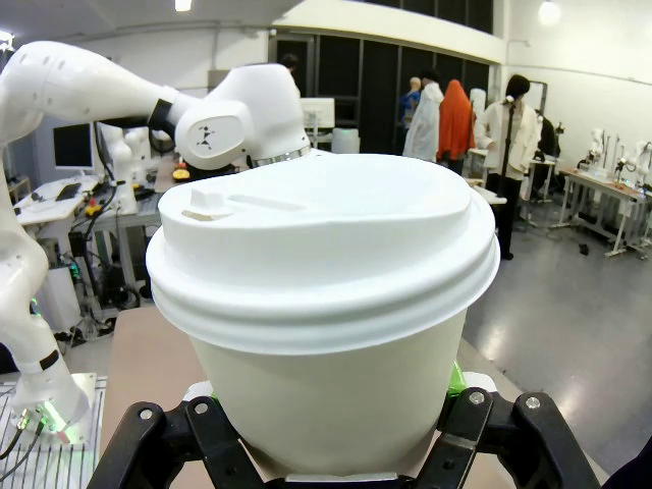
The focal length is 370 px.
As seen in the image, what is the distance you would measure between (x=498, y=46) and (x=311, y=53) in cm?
424.1

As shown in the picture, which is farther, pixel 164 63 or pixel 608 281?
pixel 164 63

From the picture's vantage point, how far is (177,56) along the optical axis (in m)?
5.176

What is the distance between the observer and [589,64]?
483.9 cm

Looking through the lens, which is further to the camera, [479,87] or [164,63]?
[479,87]

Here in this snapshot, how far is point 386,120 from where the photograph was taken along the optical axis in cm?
680.9

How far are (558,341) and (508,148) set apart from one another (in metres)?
1.561

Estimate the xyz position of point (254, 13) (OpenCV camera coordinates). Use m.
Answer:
(-1.074, -3.556, 4.686)

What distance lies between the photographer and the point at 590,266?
3303 mm

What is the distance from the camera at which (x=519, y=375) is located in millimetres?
1920

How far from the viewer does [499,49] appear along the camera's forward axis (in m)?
6.702

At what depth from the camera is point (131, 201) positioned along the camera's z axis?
1.935 m

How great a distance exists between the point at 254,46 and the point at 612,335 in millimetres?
6346

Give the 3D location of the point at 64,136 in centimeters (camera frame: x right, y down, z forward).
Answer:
(-213.3, -94.8, 239.7)

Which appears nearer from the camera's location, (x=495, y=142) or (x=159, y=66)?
(x=495, y=142)

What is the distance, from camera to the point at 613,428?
1432 millimetres

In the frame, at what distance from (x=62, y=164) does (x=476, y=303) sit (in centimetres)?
354.3
